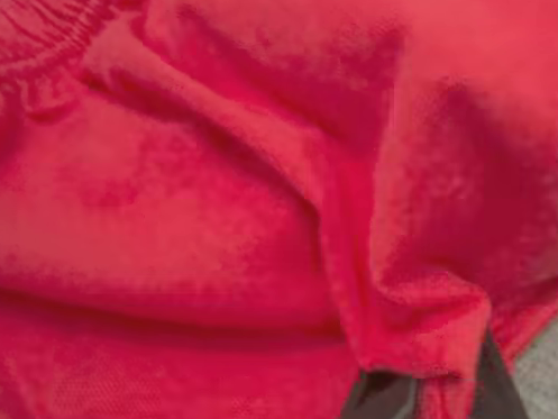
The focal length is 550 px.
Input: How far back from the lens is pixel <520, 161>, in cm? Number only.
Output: 7.7
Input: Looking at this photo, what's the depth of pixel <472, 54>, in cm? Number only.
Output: 8.1
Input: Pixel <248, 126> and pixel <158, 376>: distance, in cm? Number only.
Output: 5.1
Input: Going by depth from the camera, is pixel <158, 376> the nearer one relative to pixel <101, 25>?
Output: Yes.
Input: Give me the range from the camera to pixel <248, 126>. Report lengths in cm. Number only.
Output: 11.8
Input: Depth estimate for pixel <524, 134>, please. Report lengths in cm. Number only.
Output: 7.5
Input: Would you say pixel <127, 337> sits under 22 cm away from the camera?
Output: Yes.
